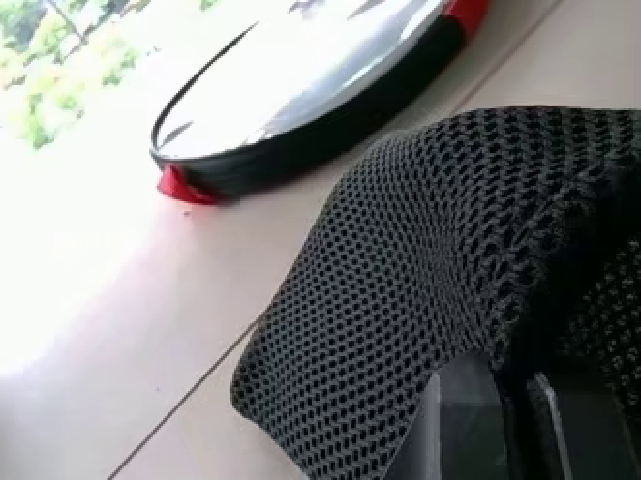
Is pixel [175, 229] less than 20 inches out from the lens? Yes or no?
Yes.
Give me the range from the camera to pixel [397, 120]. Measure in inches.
12.3
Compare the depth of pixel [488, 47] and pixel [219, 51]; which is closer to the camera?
pixel [488, 47]
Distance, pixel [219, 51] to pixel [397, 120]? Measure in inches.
7.0
